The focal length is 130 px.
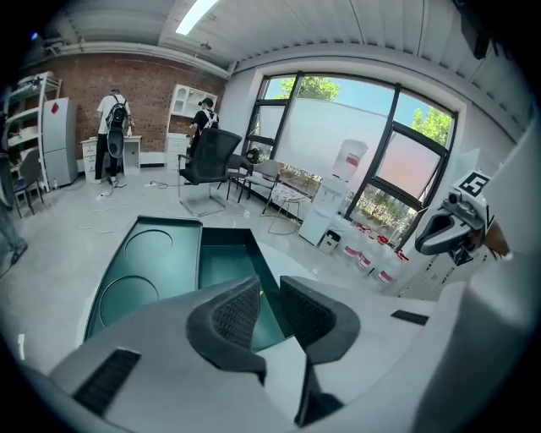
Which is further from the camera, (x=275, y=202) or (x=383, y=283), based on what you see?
(x=275, y=202)

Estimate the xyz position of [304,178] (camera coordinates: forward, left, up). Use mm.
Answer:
(2379, -632, 713)

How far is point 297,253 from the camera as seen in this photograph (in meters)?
1.519

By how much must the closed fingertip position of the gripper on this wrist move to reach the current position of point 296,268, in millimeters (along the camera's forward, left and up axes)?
(214, -57, -88)

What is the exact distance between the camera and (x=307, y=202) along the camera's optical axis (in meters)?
2.064

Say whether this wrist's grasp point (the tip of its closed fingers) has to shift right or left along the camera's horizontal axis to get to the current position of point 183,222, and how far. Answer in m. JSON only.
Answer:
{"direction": "left", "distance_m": 0.185}

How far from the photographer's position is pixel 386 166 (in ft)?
4.852

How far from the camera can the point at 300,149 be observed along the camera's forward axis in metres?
2.252

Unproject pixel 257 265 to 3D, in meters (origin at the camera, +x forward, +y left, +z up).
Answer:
(0.279, 0.033, -0.113)

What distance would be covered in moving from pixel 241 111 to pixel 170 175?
2.196m

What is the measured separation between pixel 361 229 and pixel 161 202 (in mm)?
2702

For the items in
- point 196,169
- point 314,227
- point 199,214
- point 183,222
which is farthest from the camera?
point 314,227

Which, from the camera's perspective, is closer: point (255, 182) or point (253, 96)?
point (255, 182)

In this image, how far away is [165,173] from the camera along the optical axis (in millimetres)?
2246

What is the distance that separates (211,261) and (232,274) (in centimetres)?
5.5

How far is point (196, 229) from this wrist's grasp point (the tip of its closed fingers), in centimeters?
20.2

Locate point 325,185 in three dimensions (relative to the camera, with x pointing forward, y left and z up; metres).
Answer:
(1.489, -0.653, 0.371)

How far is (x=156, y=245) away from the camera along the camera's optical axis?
0.553 ft

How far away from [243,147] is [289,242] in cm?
264.4

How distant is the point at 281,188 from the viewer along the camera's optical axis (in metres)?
1.891

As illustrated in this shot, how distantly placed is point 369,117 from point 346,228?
180.2 centimetres

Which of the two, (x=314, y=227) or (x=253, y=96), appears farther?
(x=253, y=96)

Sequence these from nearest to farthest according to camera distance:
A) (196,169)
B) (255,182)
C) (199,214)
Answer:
(196,169)
(199,214)
(255,182)

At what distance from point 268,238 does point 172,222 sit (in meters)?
1.379

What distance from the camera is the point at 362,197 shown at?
1768mm

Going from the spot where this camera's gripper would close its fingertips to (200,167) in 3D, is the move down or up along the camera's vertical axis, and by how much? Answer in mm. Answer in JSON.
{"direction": "up", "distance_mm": 581}

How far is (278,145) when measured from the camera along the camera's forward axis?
250.9 cm
